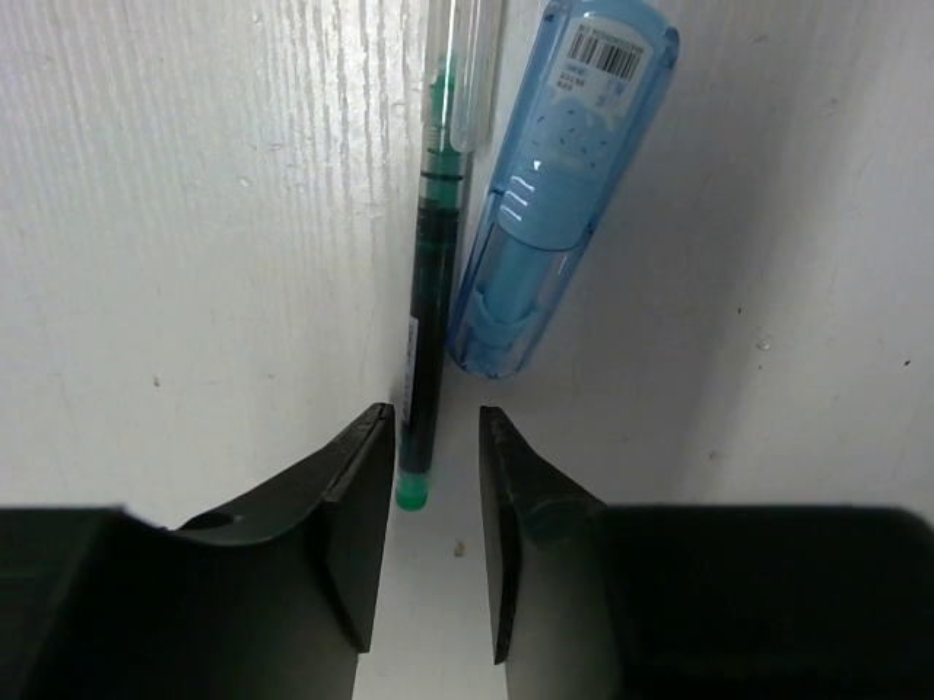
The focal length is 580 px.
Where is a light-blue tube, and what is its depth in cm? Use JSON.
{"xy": [604, 54], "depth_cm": 10.7}
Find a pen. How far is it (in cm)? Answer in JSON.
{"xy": [461, 25], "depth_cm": 11.8}
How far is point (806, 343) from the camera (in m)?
0.142
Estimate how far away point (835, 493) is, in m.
0.160
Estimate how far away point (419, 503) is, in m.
0.163
